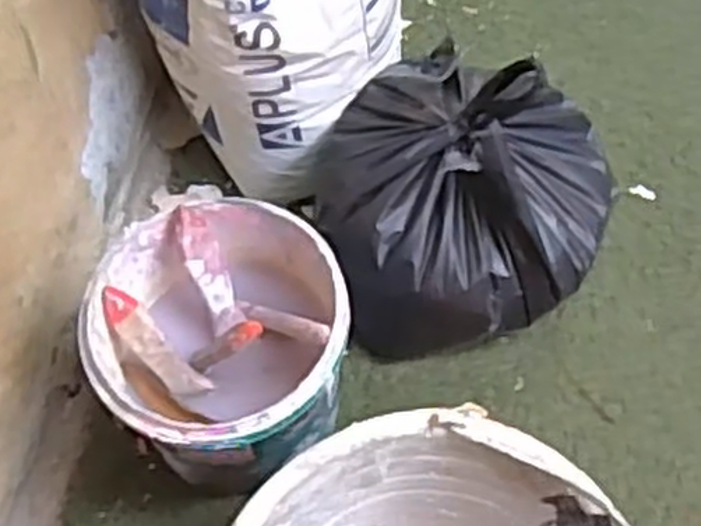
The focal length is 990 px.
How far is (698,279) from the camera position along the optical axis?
82.0 cm

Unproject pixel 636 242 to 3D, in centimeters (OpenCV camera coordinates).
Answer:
(24.0, -1.9, 83.5)

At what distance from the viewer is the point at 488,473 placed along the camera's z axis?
627 mm

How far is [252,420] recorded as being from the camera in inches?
24.27

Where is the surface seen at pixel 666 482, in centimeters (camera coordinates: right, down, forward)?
(23.0, 15.7, 74.4)

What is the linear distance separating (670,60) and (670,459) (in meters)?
0.387

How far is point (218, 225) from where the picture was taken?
69.2cm

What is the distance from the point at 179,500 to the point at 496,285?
0.281 m

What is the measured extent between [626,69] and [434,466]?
467mm

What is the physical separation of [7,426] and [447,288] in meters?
0.329

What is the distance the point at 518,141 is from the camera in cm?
72.3

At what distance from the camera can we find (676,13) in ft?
3.172

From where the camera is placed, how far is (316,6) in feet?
2.205

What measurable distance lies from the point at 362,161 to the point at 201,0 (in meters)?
0.169

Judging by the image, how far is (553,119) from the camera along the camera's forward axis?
0.765 meters

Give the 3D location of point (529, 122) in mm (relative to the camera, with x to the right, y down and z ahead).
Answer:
(137, -108, 748)

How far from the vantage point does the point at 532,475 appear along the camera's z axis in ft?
1.989
